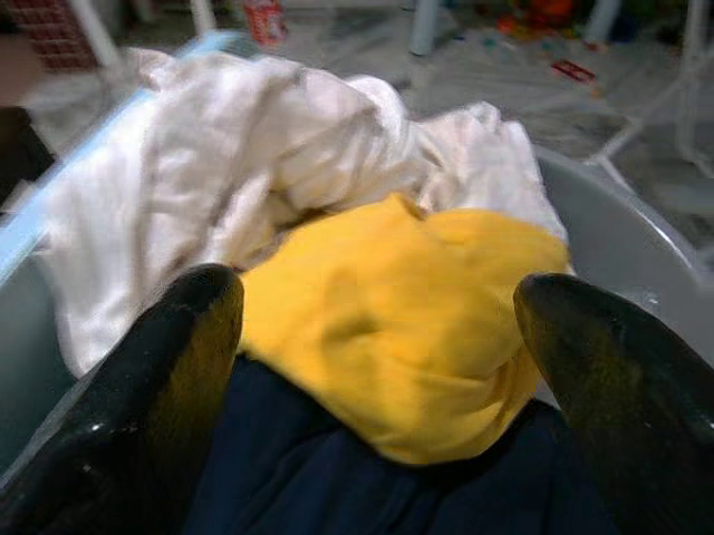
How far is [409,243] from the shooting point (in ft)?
0.658

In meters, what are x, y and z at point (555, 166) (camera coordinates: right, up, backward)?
(0.144, 0.076, -0.341)

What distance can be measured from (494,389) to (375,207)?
0.106 meters

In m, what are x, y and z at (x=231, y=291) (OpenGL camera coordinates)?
(-0.027, -0.005, -0.093)

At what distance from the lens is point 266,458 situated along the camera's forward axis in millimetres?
183

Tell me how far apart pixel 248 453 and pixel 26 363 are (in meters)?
0.121

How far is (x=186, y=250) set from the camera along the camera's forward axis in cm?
23.3

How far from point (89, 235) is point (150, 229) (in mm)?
28

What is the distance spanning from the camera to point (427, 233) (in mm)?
208

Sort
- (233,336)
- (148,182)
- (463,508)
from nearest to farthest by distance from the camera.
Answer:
(233,336)
(463,508)
(148,182)

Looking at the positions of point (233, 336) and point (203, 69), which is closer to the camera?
point (233, 336)

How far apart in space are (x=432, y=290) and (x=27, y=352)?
19.3cm

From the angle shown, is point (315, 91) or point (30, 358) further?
point (315, 91)

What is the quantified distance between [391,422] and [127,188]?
169mm

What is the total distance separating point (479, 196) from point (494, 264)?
0.384 feet

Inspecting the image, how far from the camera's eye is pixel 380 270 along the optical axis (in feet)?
0.639

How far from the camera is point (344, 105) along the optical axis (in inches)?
11.02

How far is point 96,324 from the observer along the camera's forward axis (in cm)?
22.9

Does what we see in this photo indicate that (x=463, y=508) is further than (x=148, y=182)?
No

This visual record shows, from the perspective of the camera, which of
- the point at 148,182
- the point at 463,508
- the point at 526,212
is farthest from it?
the point at 526,212

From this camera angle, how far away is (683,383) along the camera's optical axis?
2.39 inches

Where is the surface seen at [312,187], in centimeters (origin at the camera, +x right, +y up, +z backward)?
(-2.9, 4.6, -26.5)

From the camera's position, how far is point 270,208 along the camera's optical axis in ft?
0.848
